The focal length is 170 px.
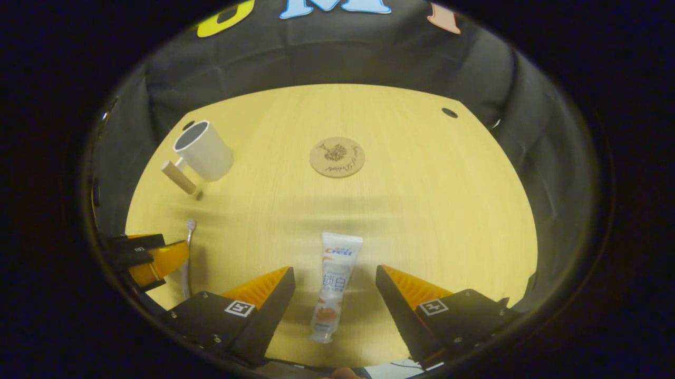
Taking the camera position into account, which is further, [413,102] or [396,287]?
[413,102]

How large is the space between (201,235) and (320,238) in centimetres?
21.5

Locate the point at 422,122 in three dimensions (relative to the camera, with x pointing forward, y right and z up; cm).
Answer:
(35.1, 20.9, 20.2)

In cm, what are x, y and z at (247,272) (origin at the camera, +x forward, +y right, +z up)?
(19.4, -13.1, -12.9)

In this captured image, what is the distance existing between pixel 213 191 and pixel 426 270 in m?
0.39

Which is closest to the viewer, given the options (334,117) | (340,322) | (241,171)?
(340,322)

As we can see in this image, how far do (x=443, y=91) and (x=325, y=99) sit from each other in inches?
16.62

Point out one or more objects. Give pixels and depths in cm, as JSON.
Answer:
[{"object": "paste", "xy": [333, 286], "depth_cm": 16.7}, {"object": "coaster", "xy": [337, 157], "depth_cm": 29.3}]

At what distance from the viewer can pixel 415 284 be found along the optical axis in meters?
0.10

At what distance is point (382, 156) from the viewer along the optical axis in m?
0.30

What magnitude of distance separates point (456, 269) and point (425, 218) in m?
0.11

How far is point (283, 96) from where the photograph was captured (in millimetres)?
425

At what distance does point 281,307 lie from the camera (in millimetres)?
97

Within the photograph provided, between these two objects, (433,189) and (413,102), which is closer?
(433,189)

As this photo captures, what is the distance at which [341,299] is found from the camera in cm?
16.7

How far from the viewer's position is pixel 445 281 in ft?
0.60

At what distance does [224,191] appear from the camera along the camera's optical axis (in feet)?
0.85

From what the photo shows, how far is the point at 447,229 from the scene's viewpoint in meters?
0.22
